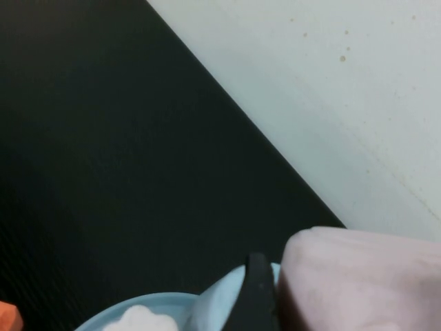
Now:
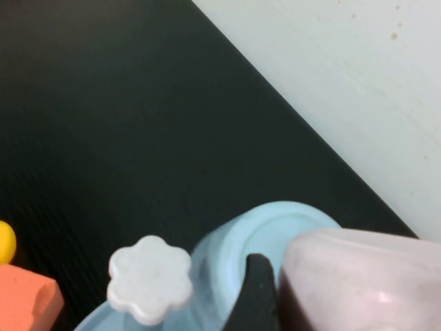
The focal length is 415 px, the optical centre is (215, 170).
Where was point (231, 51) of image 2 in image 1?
[185, 55]
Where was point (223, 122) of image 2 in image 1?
[179, 130]
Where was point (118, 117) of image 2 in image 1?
[71, 126]
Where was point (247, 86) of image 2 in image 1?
[201, 92]
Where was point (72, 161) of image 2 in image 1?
[25, 175]
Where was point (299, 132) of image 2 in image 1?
[251, 140]
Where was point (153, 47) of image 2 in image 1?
[105, 49]
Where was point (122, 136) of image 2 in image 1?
[77, 146]
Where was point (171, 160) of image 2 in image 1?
[128, 171]
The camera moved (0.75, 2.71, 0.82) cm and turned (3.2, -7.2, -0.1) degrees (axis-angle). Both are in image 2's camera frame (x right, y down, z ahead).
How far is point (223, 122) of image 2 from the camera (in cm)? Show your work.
In image 1: (179, 130)
Lens distortion: small
Without the rotation = (179, 130) rotated by (-3.2, 7.2, 0.1) degrees = (231, 153)
Disparity in y = 153 − 122 = 31 px
Pixels from centre = 153 − 170 = -17 px
Depth = (focal length × move down − pixels from centre × move ahead) ÷ disparity = (415 × 2.71 − (-17) × 0.82) ÷ 31 = (1124.65 − (-13.94)) ÷ 31 = 1138.59 ÷ 31 = 36.7 cm
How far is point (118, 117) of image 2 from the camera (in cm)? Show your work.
In image 1: (71, 126)
Lens distortion: small
Without the rotation = (71, 126) rotated by (-3.2, 7.2, 0.1) degrees = (128, 150)
Disparity in y = 150 − 117 = 33 px
Pixels from centre = 150 − 170 = -20 px
Depth = (focal length × move down − pixels from centre × move ahead) ÷ disparity = (415 × 2.71 − (-20) × 0.82) ÷ 33 = (1124.65 − (-16.4)) ÷ 33 = 1141.05 ÷ 33 = 34.6 cm
